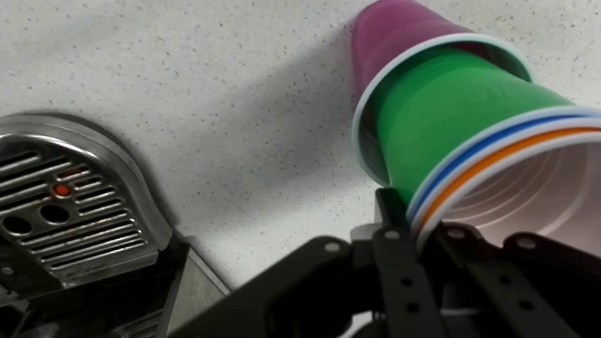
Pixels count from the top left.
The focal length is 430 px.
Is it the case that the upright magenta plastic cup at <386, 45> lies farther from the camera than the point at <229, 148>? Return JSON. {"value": false}
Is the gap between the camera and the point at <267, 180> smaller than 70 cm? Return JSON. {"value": true}
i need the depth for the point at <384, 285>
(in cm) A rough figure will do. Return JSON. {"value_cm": 10}
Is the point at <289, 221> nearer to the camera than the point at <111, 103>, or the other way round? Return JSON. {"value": "point at <111, 103>"}
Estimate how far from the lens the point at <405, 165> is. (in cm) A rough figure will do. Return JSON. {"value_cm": 16}
